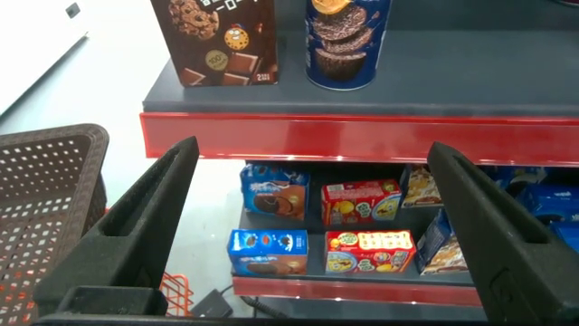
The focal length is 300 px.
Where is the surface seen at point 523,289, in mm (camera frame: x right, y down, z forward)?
(58, 31, 73)

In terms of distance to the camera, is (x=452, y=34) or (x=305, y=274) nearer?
(x=452, y=34)

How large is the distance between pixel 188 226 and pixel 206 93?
951 mm

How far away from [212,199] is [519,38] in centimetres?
105.9

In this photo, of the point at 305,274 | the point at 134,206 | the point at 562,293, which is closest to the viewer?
the point at 562,293

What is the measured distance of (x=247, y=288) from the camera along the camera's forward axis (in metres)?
0.526

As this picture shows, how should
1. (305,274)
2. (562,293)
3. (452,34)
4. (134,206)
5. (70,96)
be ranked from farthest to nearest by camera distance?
(70,96), (305,274), (452,34), (134,206), (562,293)

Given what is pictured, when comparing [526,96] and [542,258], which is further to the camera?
[526,96]

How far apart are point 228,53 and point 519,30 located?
310mm

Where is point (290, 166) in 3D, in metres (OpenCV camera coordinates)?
(0.003, -0.001, 0.562)

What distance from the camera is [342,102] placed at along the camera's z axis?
23.6cm

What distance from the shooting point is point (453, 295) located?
0.507 m

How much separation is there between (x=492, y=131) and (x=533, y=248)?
0.187m

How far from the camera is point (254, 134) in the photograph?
9.41 inches

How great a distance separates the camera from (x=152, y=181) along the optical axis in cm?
9.7

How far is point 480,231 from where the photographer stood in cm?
9.1

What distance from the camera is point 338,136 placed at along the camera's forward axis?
23.5 cm

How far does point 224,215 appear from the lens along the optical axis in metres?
1.128

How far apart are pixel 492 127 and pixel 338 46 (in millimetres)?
135

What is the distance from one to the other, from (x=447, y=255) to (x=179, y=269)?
0.853 m

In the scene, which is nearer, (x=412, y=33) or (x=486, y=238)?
(x=486, y=238)

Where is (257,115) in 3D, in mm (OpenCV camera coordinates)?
(-25, -41, 234)

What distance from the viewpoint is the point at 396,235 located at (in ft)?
1.571
